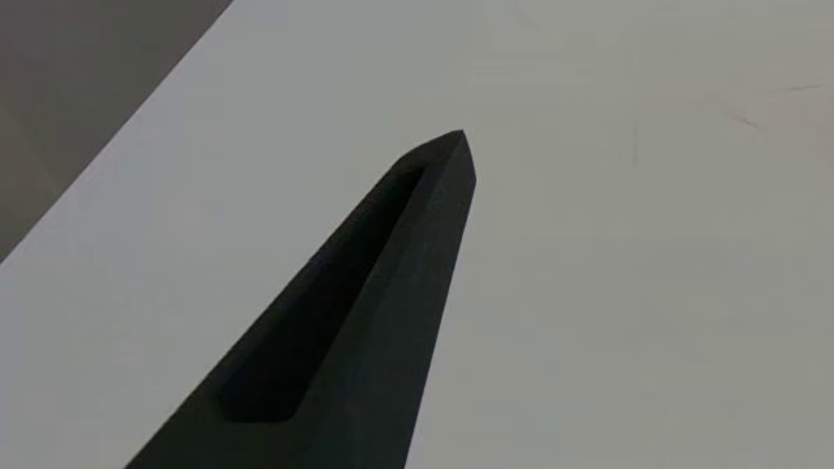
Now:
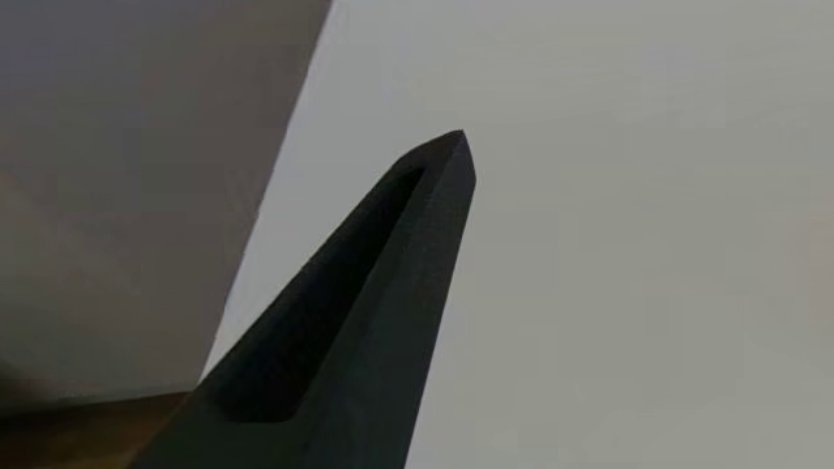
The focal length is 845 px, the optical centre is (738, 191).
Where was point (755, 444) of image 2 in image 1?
[730, 251]
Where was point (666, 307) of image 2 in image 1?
[649, 130]
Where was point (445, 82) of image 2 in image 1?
out of view
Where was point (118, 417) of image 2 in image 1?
hidden
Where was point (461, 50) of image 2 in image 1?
out of view
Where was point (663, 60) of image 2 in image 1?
out of view
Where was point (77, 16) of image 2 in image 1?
out of view
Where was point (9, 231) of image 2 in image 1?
out of view
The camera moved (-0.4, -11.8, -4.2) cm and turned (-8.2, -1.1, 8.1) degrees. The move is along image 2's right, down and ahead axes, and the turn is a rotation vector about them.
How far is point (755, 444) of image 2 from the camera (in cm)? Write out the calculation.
Match in image 1: (730, 251)
Lens distortion: small
With the camera's turn undone = (730, 251) rotated by (8.2, 1.1, -8.1) degrees = (746, 130)
Shift in y = 130 - 444 = -314 px
Pixels from centre = 130 - 191 = -61 px
Depth = (focal length · move down - pixels from centre · move ahead) / shift = (845 · (-11.8) - (-61) · (-4.2)) / (-314) = (-9971 - 256.2) / (-314) = -10227.2 / (-314) = 32.6 cm
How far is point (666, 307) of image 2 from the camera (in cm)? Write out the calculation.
Match in image 1: (649, 130)
Lens distortion: small
With the camera's turn undone = (649, 130) rotated by (8.2, 1.1, -8.1) degrees = (647, 19)
Shift in y = 19 - 307 = -288 px
Pixels from centre = 19 - 191 = -172 px
Depth = (focal length · move down - pixels from centre · move ahead) / shift = (845 · (-11.8) - (-172) · (-4.2)) / (-288) = (-9971 - 722.4) / (-288) = -10693.4 / (-288) = 37.1 cm
